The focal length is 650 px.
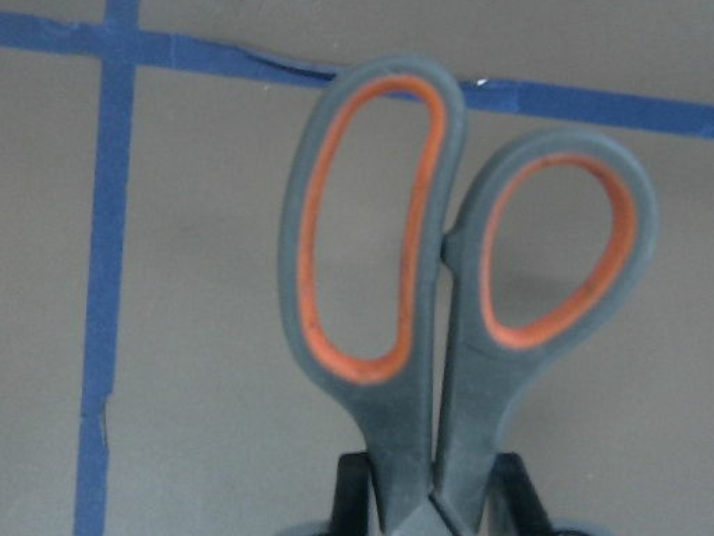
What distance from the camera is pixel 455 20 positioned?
0.619 feet

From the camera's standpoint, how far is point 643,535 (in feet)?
0.718

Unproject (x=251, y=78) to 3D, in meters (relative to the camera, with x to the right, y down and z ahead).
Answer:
(-0.031, -0.056, 0.192)

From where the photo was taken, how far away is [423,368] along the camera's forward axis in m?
0.143

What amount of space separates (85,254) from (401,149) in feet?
0.335

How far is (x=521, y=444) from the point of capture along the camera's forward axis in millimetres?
213

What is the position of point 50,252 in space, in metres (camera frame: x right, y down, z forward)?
(-0.094, -0.005, 0.201)

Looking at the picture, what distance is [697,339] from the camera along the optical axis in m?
0.206

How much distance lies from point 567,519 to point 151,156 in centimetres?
18.0

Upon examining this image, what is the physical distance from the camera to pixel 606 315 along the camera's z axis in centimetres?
17.0

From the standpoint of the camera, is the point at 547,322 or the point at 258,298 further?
the point at 258,298

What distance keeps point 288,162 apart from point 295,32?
0.124 feet

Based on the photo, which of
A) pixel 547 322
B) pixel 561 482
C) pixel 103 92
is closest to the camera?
pixel 547 322

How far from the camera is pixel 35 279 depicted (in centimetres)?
20.3

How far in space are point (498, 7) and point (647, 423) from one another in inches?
5.57

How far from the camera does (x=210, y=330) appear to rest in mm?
206

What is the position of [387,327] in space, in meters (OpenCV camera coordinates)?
(0.010, 0.019, 0.206)

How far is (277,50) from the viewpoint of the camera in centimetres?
19.0

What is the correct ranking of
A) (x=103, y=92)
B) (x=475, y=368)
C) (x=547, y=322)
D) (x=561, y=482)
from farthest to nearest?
(x=561, y=482), (x=103, y=92), (x=547, y=322), (x=475, y=368)

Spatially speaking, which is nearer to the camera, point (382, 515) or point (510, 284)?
point (382, 515)

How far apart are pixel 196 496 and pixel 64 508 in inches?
1.72

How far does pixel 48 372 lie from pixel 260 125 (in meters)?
0.103

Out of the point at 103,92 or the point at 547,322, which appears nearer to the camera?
the point at 547,322
